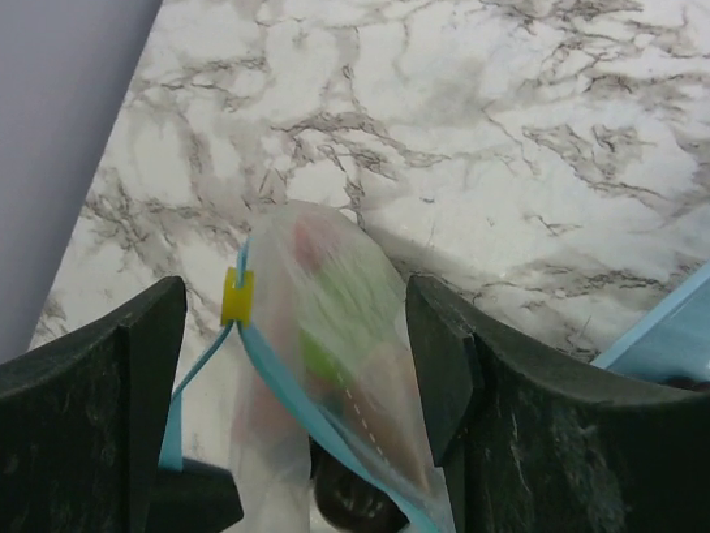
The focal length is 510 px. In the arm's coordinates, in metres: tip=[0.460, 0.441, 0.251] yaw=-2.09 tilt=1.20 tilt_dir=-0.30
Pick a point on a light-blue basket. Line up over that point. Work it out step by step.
Light-blue basket: at (683, 338)
Where the gripper would land: (470, 326)
Gap right in the image ≈ 0.116 m
Gap up in the image ≈ -0.012 m
Image right, in the arm's axes = (cos(yaw), sin(yaw)) = (cos(-2.09), sin(-2.09)) = (-0.496, -0.868)
Image up, in the arm's axes = (-sin(yaw), cos(yaw)) = (0.868, -0.496)
Move = gap right · image right + gap up · image up = 0.116 · (-0.496, -0.868) + (-0.012) · (0.868, -0.496) = (-0.068, -0.095) m
New position = tip + move = (0.460, 0.441) + (-0.068, -0.095) = (0.392, 0.346) m
Distance to move = √((-0.068)² + (-0.095)²) = 0.117 m
Lined up before the move (within 0.02 m)? 0.117 ≥ 0.02, so no
